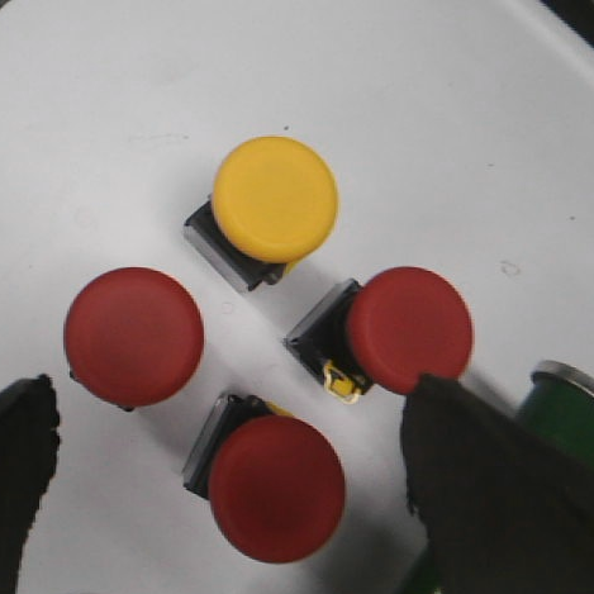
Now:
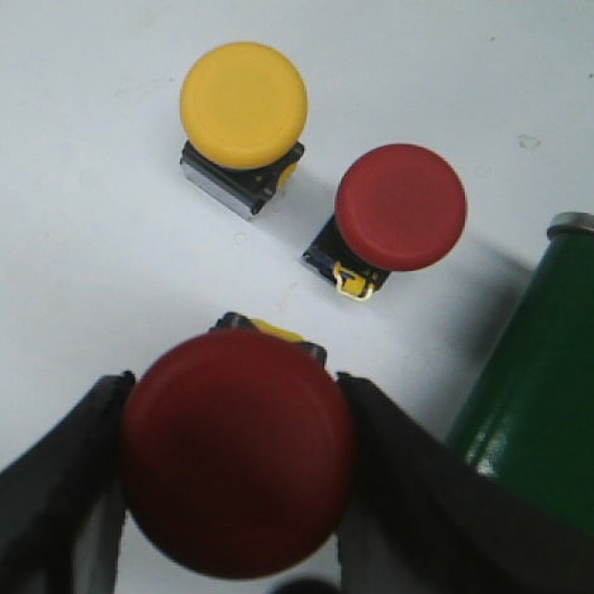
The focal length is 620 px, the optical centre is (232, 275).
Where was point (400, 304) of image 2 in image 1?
[371, 403]
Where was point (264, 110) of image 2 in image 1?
[297, 210]
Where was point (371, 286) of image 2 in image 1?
[358, 391]
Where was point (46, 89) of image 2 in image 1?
[57, 118]
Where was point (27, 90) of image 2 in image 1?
[36, 115]
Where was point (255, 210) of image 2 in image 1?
[251, 287]
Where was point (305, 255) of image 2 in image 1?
[293, 341]
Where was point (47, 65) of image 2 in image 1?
[63, 94]
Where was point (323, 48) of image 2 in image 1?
[339, 139]
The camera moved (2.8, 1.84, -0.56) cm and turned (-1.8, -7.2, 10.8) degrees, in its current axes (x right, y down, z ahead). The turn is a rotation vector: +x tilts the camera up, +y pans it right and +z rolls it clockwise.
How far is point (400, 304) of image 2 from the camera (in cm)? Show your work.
Match in image 1: (371, 403)
Lens distortion: small
With the camera's turn undone = (371, 403) rotated by (1.8, 7.2, -10.8) degrees = (475, 351)
Parallax in x = 475 − 400 = 75 px
Pixels from centre = 475 − 232 = 243 px
Depth = (focal length × move right − pixels from centre × move ahead) / parallax = (620 × 2.8 − 243 × (-0.56)) / 75 = (1736 − (-136.08)) / 75 = 1872.08 / 75 = 25.0 cm
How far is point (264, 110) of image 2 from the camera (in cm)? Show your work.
Match in image 1: (297, 210)
Lens distortion: small
With the camera's turn undone = (297, 210) rotated by (1.8, 7.2, -10.8) degrees = (362, 170)
Parallax in x = 362 − 264 = 98 px
Pixels from centre = 362 − 232 = 130 px
Depth = (focal length × move right − pixels from centre × move ahead) / parallax = (620 × 2.8 − 130 × (-0.56)) / 98 = (1736 − (-72.8)) / 98 = 1808.8 / 98 = 18.5 cm
